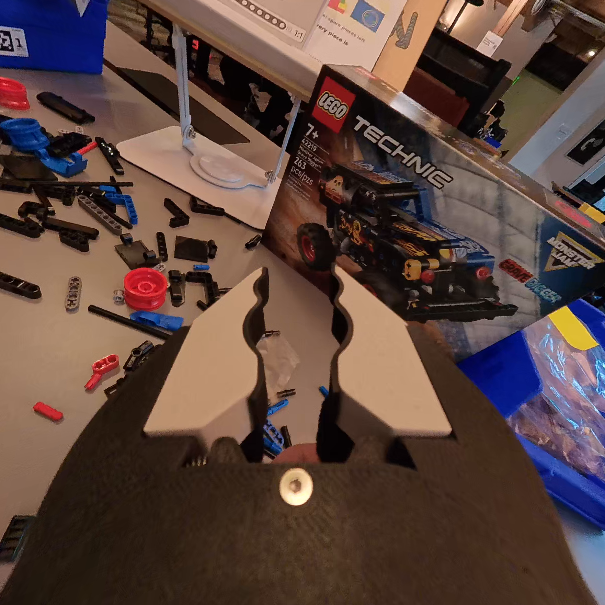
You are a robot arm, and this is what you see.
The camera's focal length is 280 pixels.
the spot at pixel (255, 305) camera range	4.0 in.
lens-to-spot at pixel (503, 284) distance	9.0 in.
estimated depth of the spot at pixel (455, 318)	10.5 in.
camera-nearest of the spot at pixel (168, 382) and the spot at pixel (311, 3)	The spot at pixel (168, 382).
est. distance the spot at pixel (255, 305) to the spot at pixel (311, 3)	13.6 in.
